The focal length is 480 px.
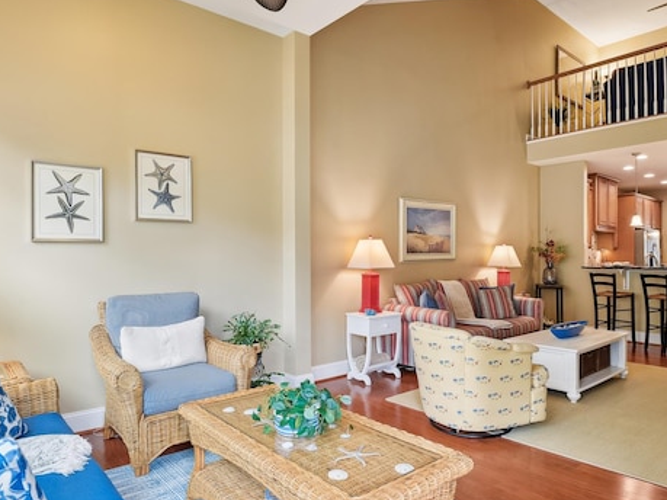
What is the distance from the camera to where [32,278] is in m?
3.24

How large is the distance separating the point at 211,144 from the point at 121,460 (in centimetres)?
247

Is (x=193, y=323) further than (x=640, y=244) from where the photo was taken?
No

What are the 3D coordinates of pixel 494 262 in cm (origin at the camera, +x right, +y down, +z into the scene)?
(223, 17, 654)

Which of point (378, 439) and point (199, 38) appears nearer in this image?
point (378, 439)

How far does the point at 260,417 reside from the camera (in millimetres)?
2201

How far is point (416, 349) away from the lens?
341cm

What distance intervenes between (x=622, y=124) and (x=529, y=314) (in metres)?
2.84

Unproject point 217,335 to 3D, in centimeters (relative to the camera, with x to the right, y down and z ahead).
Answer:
(-100, 73, 413)

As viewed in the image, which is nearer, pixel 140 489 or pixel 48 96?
pixel 140 489

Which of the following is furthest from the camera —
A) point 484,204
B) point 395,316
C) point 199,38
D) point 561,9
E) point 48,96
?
point 561,9

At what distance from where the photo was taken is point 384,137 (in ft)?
17.7

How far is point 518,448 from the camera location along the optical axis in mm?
3078

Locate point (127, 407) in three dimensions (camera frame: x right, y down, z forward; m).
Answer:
(-1.16, 0.89, 2.71)

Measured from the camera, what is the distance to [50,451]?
6.37 ft

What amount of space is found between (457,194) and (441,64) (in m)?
1.65

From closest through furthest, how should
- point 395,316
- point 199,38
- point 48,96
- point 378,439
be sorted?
point 378,439 → point 48,96 → point 199,38 → point 395,316

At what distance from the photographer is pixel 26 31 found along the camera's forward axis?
324cm

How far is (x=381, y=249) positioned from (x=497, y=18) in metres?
4.32

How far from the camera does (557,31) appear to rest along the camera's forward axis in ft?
26.6

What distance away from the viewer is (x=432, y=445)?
6.29ft

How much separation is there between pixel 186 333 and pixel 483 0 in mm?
6076

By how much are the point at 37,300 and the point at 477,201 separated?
5.30 m
